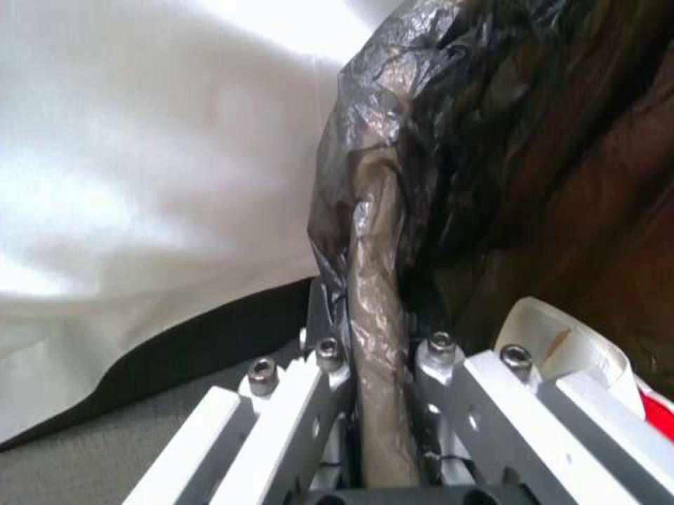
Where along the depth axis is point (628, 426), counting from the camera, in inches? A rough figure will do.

3 inches.

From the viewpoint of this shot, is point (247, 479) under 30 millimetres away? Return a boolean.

False

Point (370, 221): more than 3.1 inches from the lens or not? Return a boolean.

True

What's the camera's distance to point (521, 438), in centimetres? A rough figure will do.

7 centimetres.

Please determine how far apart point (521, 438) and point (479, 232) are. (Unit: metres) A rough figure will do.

0.11 metres.

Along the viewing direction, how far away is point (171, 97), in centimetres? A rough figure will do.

15 centimetres.

